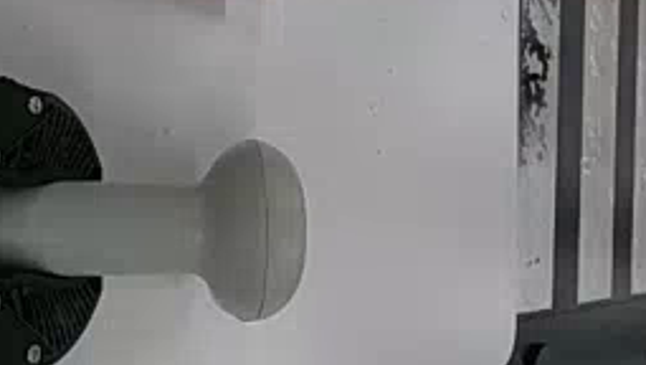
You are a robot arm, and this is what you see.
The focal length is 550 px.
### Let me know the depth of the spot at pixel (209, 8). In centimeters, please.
27.6cm

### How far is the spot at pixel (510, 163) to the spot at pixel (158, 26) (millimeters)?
371mm

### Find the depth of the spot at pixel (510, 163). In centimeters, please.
52.5cm

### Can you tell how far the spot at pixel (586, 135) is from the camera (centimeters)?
297.3cm

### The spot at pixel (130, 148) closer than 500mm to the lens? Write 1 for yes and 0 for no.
1

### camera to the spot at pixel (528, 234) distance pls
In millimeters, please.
2408mm

